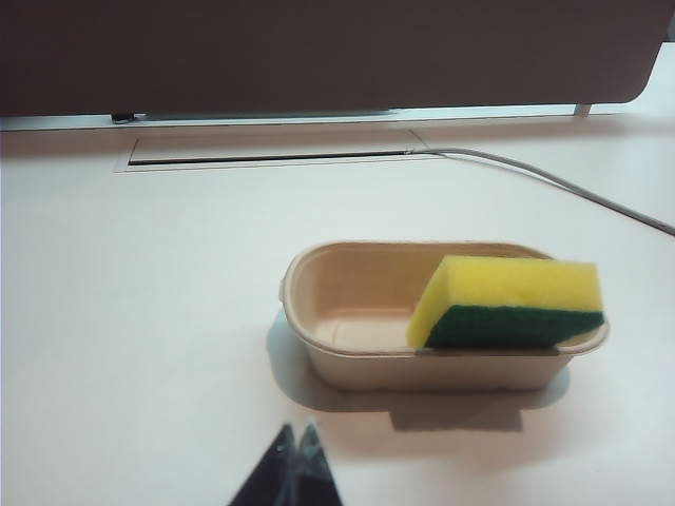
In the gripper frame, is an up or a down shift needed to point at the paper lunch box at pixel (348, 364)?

down

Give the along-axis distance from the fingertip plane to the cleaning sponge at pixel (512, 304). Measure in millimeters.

107mm

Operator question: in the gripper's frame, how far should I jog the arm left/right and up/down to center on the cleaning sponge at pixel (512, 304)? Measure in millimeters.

right: 80mm and down: 40mm

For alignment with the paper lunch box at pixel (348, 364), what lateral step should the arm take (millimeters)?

right: 9mm

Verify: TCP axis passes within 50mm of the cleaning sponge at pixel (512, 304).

no

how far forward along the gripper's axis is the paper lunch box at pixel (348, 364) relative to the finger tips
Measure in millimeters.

123mm

